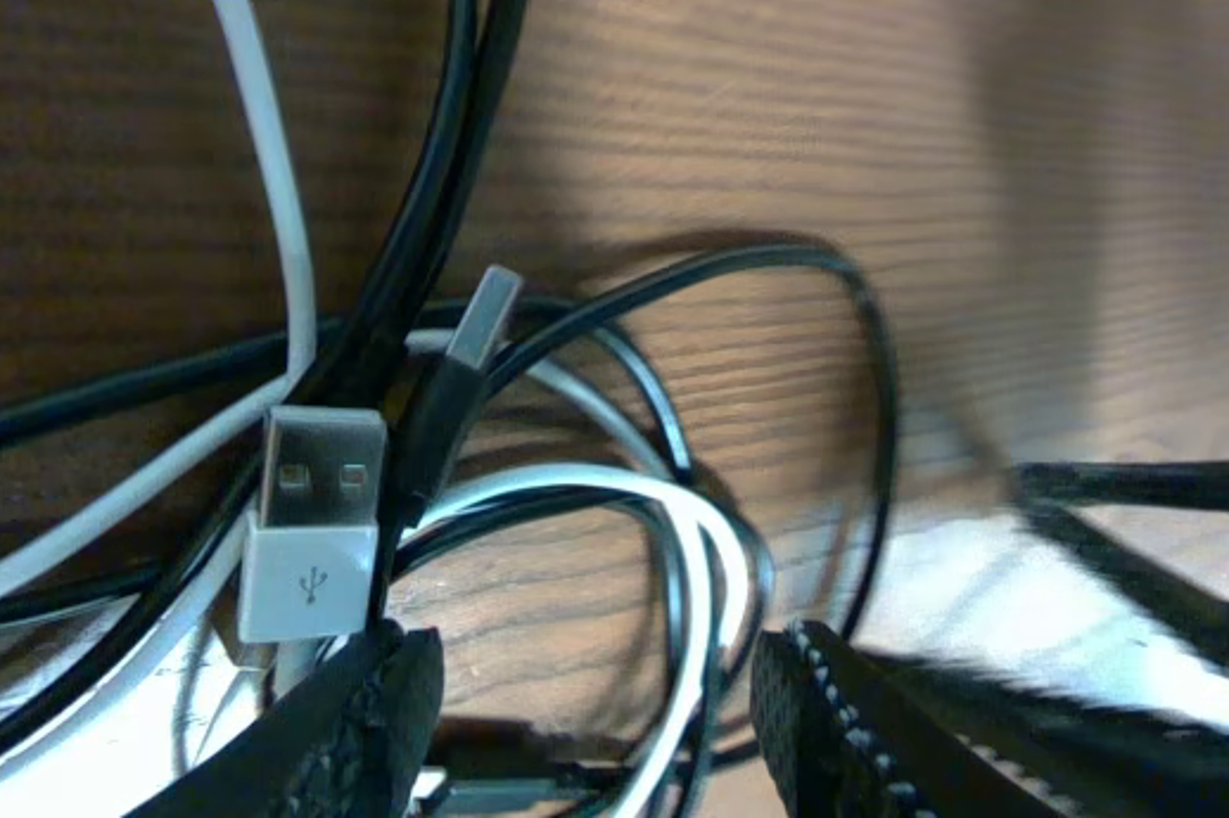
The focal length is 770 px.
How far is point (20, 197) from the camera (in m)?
0.080
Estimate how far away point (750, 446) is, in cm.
15.7
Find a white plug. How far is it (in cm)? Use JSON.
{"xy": [311, 546], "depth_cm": 9.1}
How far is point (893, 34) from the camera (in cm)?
15.2
